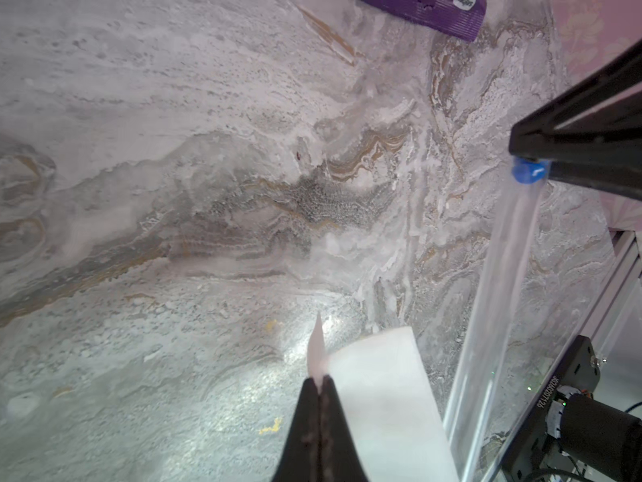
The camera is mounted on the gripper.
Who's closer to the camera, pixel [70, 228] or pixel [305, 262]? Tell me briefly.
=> Weighing pixel [70, 228] against pixel [305, 262] for camera distance, the nearer is pixel [70, 228].
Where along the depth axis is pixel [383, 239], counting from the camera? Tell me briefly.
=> The camera is separated from pixel [383, 239] by 21.7 centimeters.
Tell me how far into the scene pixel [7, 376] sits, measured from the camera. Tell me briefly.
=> In camera coordinates, pixel [7, 376] has a depth of 12.4 centimeters.
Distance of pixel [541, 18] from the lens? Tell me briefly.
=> In this image, the depth of pixel [541, 18] is roughly 31.1 centimeters.
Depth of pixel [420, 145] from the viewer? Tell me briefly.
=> The distance between the lens and pixel [420, 145] is 23.2 centimeters.
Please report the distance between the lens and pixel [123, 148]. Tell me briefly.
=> Measured from the camera, pixel [123, 148] is 14.1 centimeters away.
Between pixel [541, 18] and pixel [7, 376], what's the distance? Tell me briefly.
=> Going straight from pixel [541, 18] to pixel [7, 376] covers 53.5 centimeters.
